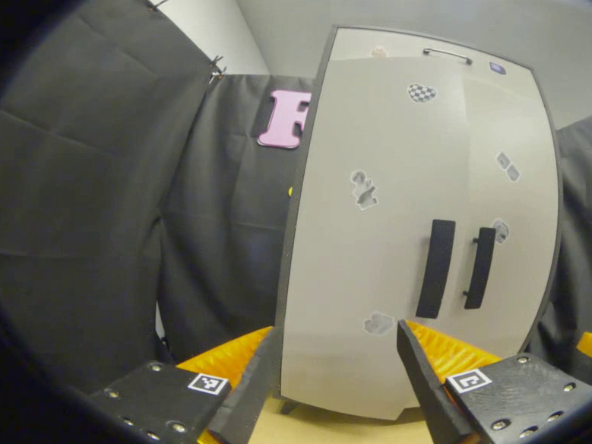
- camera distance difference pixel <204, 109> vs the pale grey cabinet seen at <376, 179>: 24 in.
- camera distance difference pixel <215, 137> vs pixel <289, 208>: 22 in.
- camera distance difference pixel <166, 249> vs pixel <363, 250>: 20 in.
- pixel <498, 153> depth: 13 in.
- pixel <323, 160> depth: 16 in.
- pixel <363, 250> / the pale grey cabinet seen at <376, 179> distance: 5 in.
